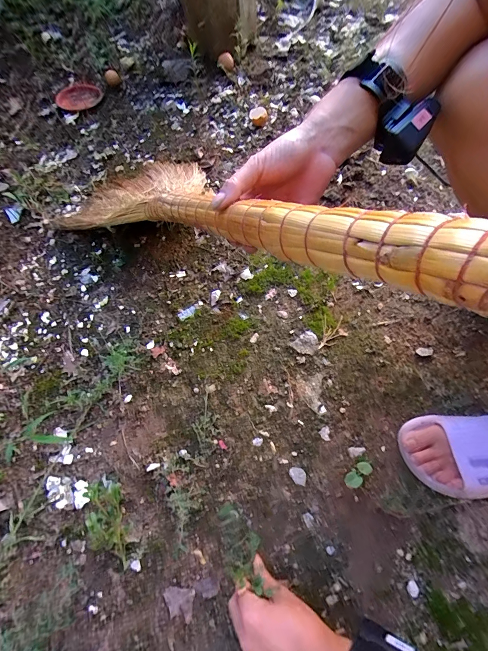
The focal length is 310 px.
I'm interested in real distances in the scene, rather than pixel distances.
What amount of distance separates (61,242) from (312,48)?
1.07m

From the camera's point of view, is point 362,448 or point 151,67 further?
point 151,67

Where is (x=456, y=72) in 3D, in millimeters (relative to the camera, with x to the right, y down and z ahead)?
(208, -248, 308)

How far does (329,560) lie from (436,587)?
0.14 metres

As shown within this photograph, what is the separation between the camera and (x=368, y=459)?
1.589ft

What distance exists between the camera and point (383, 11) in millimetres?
1175

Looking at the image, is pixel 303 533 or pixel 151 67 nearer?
pixel 303 533

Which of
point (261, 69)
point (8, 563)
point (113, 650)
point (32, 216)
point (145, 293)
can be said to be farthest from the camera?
point (261, 69)

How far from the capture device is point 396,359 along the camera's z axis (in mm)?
557

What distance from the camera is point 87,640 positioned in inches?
15.83

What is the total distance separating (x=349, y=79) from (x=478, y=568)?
616mm

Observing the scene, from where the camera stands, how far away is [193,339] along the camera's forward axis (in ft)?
1.92

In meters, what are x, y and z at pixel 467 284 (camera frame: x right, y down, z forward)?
(0.087, -0.016, 0.123)

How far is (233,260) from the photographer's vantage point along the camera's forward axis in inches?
26.22

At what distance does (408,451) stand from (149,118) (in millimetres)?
1053

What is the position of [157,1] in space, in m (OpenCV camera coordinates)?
(-0.322, -1.211, 1.175)

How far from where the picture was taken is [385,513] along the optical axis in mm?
452

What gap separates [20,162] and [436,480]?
1121 millimetres

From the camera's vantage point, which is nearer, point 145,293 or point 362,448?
point 362,448

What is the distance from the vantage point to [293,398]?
53.1 cm

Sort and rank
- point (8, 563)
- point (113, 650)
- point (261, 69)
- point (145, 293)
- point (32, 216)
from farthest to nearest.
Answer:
point (261, 69) > point (32, 216) > point (145, 293) > point (8, 563) > point (113, 650)

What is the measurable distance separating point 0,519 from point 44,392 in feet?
0.62

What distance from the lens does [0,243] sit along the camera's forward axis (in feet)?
2.34
